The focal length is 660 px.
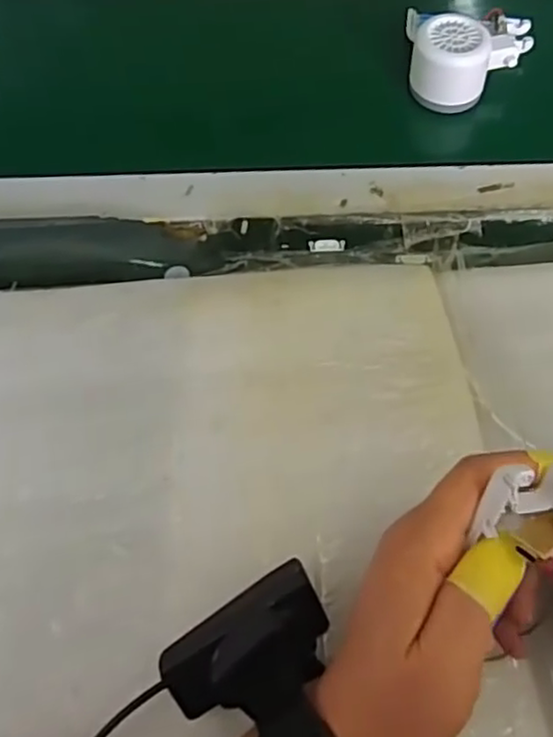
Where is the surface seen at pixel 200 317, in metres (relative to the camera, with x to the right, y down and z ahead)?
(-0.044, -0.033, 0.411)

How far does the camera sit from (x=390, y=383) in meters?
0.385

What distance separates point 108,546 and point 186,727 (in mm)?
91

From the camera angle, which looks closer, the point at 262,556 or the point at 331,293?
the point at 262,556

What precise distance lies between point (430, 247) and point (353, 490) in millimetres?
169

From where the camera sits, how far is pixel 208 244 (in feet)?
1.445

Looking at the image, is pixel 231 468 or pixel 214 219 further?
pixel 214 219

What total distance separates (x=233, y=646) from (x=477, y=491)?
0.401ft

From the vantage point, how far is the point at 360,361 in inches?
15.42

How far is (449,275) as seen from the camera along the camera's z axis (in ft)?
1.348

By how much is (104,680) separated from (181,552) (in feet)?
0.199

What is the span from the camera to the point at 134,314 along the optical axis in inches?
16.47

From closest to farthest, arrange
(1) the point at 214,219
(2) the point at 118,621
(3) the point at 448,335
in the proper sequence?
(2) the point at 118,621 < (3) the point at 448,335 < (1) the point at 214,219

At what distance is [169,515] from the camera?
37.1 cm

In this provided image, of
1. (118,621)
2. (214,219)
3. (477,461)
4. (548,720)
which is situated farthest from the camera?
(214,219)

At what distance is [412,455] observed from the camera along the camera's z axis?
0.367 metres

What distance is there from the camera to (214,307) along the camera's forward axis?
0.413 metres

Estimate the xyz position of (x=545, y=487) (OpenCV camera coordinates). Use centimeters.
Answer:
(11.1, 4.8, 27.0)

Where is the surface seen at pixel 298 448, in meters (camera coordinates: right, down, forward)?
(0.014, 0.041, 0.375)

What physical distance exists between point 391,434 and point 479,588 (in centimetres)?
13.4

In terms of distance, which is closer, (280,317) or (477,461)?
(477,461)

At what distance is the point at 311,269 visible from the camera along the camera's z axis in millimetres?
422

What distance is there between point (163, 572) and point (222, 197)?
9.33 inches
